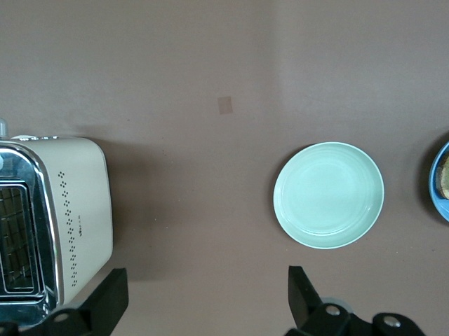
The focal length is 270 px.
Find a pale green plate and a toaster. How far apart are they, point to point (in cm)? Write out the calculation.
Pale green plate: at (327, 199), depth ≈ 50.2 cm
Toaster: at (57, 217), depth ≈ 34.4 cm
Offset across the image ≈ 40.4 cm
Depth offset = 50.2 - 34.4 = 15.8 cm
Straight-line distance = sqrt(offset across the image^2 + depth offset^2) = sqrt(40.4^2 + 15.8^2) = 43.4 cm
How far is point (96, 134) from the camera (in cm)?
49.3
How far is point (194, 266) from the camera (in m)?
0.533
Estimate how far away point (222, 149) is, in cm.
49.6
